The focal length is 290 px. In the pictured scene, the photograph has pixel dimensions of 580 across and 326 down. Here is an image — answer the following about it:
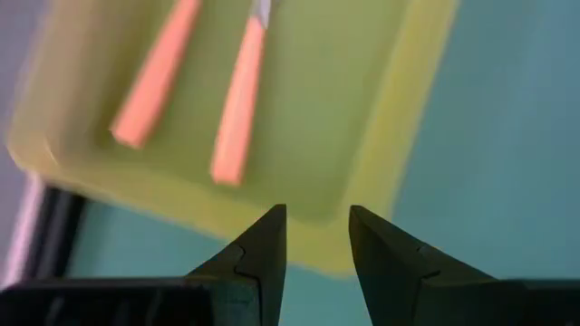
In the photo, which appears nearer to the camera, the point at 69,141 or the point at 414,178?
the point at 69,141

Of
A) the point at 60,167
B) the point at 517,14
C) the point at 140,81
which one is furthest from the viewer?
the point at 517,14

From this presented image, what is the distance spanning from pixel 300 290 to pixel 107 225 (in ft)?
0.459

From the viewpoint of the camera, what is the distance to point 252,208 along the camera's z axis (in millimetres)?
190

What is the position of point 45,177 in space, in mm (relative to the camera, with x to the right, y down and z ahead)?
(-119, 5, 140)

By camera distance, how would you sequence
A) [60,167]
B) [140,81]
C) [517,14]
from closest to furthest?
[60,167] < [140,81] < [517,14]

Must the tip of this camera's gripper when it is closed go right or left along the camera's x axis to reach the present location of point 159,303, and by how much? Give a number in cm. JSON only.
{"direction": "left", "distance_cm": 2.6}

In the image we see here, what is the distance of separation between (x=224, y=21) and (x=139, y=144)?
0.101 meters

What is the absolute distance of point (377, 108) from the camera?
0.671 feet

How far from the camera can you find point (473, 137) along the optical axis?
8.13 inches

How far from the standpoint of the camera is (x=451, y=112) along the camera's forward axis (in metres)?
0.206

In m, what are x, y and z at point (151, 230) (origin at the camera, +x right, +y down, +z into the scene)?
(-0.097, 0.044, 0.200)

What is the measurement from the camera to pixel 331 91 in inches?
8.03

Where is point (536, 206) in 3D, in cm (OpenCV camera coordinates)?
(17.5, 3.0, 20.8)

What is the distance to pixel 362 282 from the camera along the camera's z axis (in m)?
0.091

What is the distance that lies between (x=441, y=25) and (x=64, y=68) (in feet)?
0.766

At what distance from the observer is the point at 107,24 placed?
0.163 metres

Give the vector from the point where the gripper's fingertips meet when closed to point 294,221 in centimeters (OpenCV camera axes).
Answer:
(-0.8, 1.9, 9.1)

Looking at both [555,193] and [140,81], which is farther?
[555,193]

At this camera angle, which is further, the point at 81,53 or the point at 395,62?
the point at 395,62

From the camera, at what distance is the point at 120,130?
181 mm

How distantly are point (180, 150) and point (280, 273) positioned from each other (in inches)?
5.54

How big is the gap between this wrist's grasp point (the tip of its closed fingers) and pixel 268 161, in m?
0.099

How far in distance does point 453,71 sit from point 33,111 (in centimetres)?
25.0

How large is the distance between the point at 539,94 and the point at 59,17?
0.974 feet

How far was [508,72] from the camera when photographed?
0.207 m

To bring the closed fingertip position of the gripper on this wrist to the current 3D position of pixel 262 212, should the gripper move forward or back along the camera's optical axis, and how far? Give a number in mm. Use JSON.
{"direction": "forward", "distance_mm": 81}
